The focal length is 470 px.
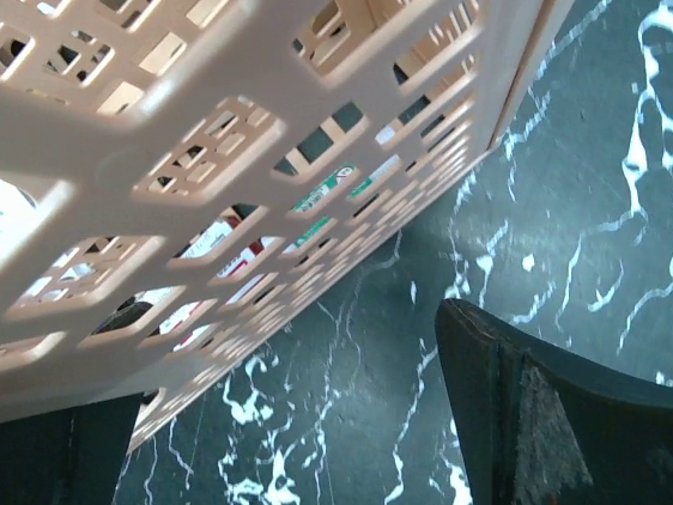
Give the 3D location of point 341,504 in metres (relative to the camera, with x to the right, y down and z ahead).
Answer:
(0.003, 0.141, 0.261)

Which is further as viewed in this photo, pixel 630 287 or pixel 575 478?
pixel 630 287

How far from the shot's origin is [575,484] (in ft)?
0.242

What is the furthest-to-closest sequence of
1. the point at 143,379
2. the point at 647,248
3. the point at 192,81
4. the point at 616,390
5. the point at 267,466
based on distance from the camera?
1. the point at 267,466
2. the point at 647,248
3. the point at 143,379
4. the point at 616,390
5. the point at 192,81

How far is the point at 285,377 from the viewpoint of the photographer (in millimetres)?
263

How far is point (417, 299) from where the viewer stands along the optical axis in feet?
0.812

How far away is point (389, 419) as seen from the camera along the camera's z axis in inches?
9.99

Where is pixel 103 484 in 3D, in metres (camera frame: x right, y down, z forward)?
(-0.052, 0.052, 0.103)

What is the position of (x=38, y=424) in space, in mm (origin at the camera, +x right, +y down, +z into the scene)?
(-51, 29, 79)

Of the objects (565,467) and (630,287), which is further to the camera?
(630,287)

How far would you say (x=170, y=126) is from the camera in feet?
0.179

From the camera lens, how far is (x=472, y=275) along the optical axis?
0.794 feet

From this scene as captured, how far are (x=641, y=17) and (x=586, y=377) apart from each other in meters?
0.217

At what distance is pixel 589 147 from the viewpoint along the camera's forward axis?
0.229 meters

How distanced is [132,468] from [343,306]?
167mm

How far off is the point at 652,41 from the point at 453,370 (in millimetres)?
196

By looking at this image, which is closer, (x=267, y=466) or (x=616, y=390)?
(x=616, y=390)

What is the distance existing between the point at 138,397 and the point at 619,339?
8.65 inches

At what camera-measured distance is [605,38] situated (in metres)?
0.225

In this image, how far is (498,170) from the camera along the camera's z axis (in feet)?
0.777

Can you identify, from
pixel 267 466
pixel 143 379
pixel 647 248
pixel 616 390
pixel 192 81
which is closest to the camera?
pixel 192 81

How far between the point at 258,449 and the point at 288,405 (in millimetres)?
33

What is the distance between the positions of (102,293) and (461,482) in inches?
9.23
